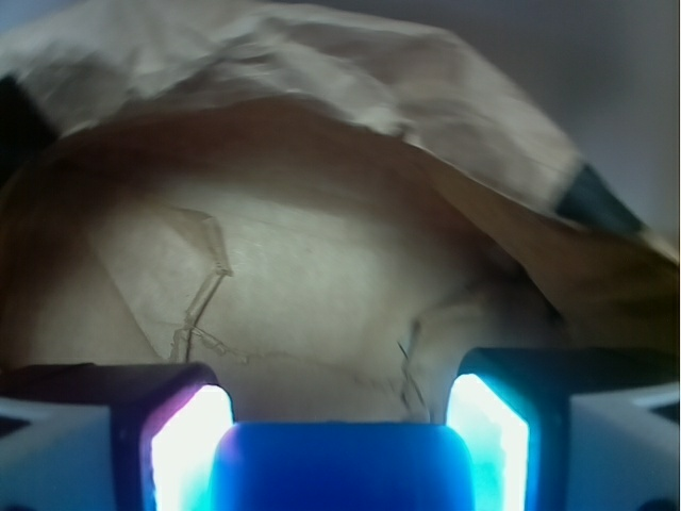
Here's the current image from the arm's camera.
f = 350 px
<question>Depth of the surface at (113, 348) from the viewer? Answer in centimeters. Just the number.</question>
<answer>15.5</answer>
